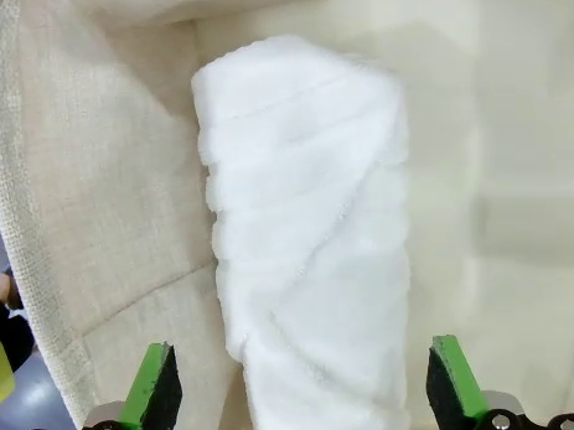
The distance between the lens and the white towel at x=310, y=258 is 168 millimeters.
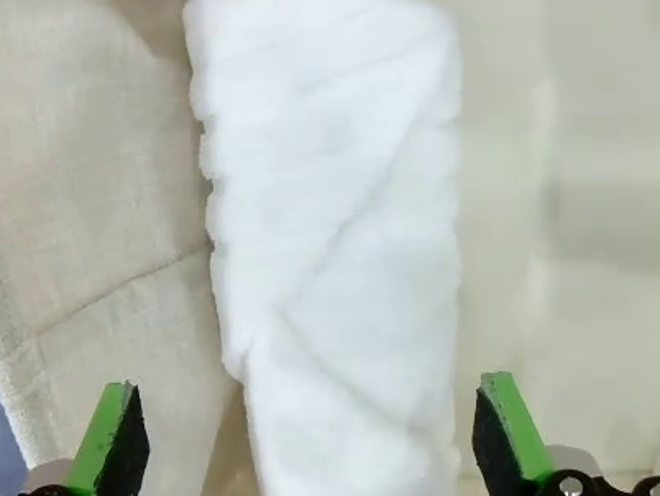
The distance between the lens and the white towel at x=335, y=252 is 175 millimeters.
